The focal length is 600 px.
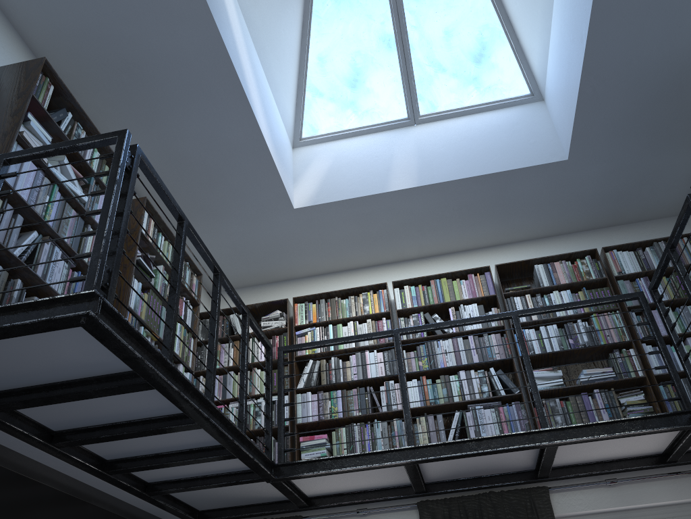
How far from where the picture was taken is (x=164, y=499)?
13.7 feet

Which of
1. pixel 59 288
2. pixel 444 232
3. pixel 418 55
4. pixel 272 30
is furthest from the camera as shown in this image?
pixel 444 232

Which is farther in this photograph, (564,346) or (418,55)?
(418,55)

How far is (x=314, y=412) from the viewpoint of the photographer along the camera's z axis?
4725mm

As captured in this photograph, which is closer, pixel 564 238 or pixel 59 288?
pixel 59 288

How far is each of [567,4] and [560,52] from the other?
1.37 feet

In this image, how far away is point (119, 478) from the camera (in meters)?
3.66

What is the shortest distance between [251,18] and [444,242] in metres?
2.56

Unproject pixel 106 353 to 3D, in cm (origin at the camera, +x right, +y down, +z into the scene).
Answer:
(-98, 48, 244)

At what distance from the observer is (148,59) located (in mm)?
3700

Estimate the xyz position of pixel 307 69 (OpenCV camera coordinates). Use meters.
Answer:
(-0.32, -1.41, 5.08)

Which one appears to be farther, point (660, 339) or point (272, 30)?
point (272, 30)

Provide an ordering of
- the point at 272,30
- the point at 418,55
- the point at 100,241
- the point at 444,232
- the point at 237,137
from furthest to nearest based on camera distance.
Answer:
the point at 444,232 → the point at 418,55 → the point at 272,30 → the point at 237,137 → the point at 100,241

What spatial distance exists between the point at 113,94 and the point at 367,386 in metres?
2.84

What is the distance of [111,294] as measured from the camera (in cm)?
222

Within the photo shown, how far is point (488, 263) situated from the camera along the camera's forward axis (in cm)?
550

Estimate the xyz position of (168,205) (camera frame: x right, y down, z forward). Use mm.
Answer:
(-876, -150, 2957)

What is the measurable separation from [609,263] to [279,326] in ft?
9.32

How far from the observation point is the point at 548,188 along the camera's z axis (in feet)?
16.3

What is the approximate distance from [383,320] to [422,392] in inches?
27.8

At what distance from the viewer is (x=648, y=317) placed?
396 centimetres

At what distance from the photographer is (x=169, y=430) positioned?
9.88 feet

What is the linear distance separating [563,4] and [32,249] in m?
3.67
